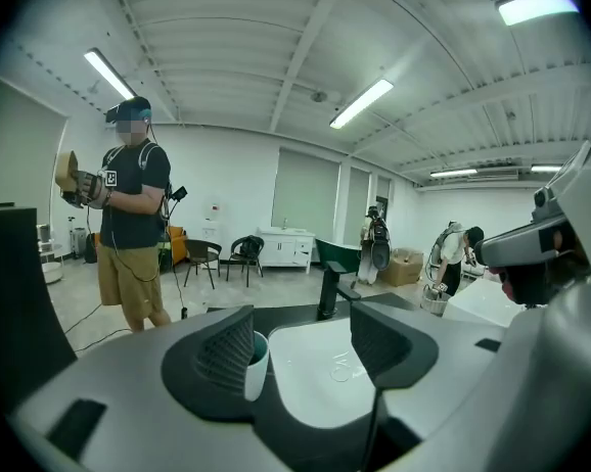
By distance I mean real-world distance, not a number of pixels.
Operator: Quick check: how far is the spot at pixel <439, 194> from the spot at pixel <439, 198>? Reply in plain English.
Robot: Roughly 0.13 m in a straight line.
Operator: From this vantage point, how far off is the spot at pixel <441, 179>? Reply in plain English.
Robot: 3.50 m or so.
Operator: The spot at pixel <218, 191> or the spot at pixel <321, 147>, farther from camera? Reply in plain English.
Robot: I'd go with the spot at pixel <321, 147>.
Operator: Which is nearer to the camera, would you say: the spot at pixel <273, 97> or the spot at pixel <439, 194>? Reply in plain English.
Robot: I'd say the spot at pixel <273, 97>.
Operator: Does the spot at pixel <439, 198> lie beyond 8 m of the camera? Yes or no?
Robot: No
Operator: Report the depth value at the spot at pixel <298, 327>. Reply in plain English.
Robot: Its depth is about 0.44 m.
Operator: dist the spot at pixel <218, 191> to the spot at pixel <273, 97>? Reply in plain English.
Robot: My estimate is 1.90 m.
